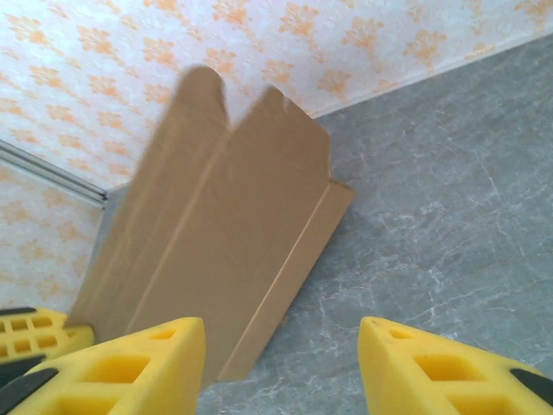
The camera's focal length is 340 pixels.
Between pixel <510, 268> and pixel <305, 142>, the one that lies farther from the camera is pixel <510, 268>.
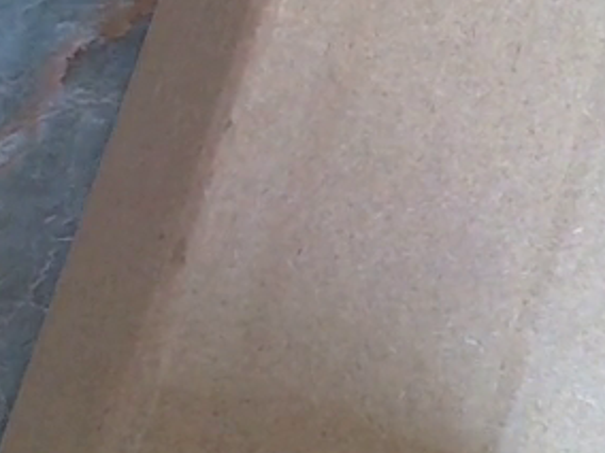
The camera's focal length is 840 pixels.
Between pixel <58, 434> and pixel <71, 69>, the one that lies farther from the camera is pixel <71, 69>.
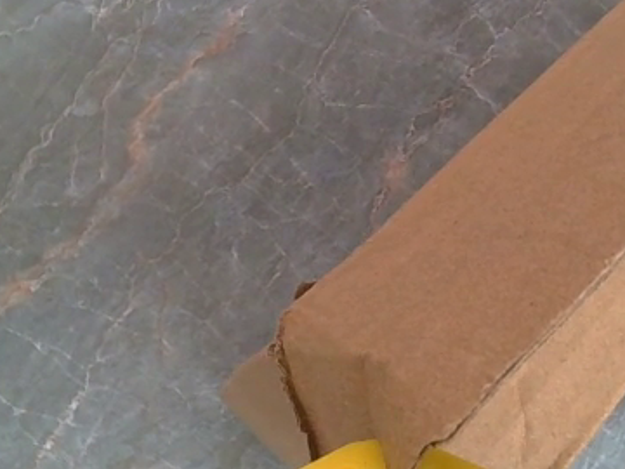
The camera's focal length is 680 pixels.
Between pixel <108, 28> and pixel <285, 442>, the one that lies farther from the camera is pixel <108, 28>.
